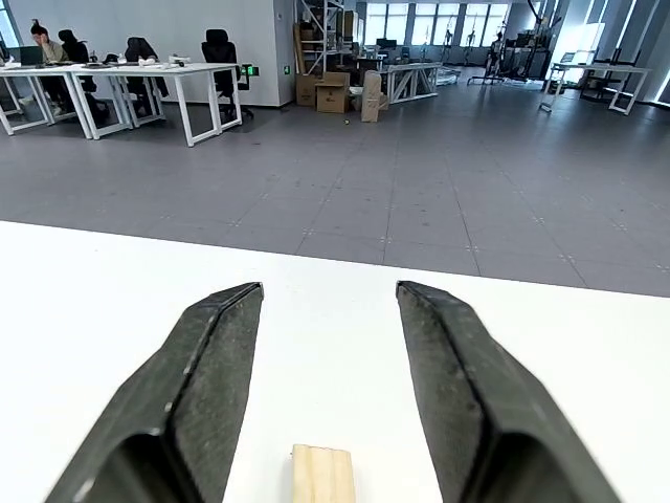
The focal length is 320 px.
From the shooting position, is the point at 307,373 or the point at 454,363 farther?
the point at 307,373

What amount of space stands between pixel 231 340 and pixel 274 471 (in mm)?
150

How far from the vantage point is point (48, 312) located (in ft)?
0.92

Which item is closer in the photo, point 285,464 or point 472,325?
point 472,325

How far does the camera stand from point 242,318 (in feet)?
0.27

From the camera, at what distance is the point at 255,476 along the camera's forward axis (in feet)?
0.60

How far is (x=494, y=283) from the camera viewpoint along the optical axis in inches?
12.38

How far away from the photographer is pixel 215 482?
6.6cm

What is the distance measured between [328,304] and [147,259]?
20.5 centimetres

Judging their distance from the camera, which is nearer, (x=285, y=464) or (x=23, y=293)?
(x=285, y=464)

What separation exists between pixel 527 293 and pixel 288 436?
0.25 meters

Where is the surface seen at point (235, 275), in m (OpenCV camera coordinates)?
(-0.098, 0.004, 0.320)

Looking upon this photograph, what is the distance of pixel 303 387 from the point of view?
228 millimetres

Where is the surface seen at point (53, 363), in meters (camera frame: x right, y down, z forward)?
(-0.211, 0.070, 0.241)

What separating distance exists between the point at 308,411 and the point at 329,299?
107mm

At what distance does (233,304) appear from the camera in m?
0.08

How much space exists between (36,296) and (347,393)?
30.4 centimetres

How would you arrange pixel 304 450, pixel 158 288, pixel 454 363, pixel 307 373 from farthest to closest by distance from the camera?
pixel 158 288 > pixel 307 373 > pixel 304 450 > pixel 454 363

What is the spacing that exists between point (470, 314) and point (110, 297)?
33.0 centimetres

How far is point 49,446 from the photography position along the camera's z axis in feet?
0.63

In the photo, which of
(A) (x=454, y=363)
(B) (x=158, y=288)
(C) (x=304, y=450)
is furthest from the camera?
(B) (x=158, y=288)

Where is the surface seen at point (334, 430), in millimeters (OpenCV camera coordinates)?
(2, 102, 204)

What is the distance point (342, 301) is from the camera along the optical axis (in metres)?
0.29
